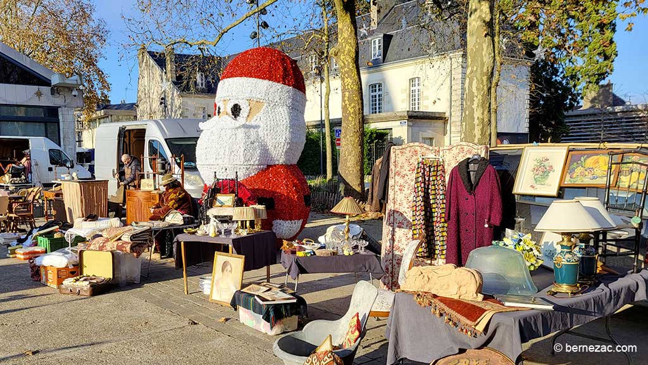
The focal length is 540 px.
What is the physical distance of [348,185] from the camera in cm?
1377

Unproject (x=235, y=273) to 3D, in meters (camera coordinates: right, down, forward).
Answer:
(-1.07, 1.10, 6.55)

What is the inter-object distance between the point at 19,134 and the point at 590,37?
2298 centimetres

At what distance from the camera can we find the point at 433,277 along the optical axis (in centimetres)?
404

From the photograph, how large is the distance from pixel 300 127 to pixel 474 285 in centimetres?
613

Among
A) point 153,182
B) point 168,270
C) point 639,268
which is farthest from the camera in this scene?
point 153,182

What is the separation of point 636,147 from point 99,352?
6.23 m

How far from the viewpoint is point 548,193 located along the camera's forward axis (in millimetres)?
6883

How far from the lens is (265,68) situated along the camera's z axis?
916 centimetres

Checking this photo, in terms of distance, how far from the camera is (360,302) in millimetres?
4445

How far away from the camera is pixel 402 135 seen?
27719 mm

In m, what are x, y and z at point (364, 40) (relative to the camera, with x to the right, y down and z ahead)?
(2.42, -8.51, 32.50)

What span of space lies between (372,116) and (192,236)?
73.7 ft

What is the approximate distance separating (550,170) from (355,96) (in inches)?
277

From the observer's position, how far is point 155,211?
9484 mm

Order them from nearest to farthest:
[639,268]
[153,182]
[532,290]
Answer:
[532,290], [639,268], [153,182]

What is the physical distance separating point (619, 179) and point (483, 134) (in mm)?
3437

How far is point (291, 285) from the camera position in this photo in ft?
25.7

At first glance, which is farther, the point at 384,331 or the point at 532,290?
the point at 384,331

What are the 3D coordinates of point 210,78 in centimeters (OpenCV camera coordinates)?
(-354, -323, 1684)

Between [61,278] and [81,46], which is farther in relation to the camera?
[81,46]

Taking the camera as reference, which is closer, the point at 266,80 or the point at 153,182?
the point at 266,80

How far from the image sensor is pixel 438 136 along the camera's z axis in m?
28.4
